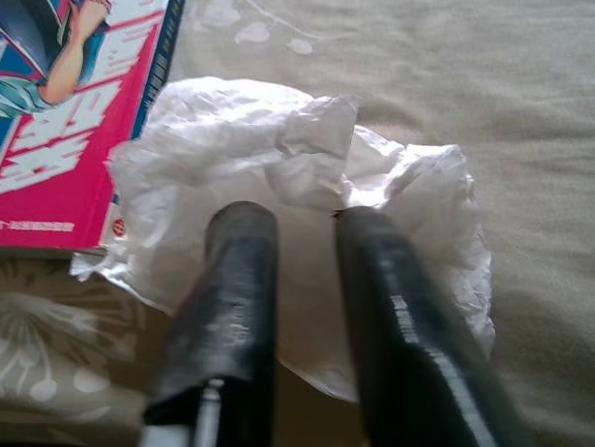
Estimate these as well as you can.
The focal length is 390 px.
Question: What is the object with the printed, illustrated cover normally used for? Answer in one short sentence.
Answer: It is normally used for reading.

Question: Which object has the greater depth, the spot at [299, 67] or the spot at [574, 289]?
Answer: The spot at [299, 67] is further away.

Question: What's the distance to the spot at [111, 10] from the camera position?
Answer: The camera is 17.6 cm from the spot at [111, 10].

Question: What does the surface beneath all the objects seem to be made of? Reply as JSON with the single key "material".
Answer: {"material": "fabric"}

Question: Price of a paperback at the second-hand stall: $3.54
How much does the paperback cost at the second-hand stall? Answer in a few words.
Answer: $3.54

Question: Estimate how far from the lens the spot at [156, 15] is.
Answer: About 17.2 cm from the camera.

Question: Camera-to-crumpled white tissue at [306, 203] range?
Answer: It's roughly 10.6 cm from the lens.

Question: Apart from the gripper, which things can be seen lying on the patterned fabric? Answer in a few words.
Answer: a book and a crumpled white bag

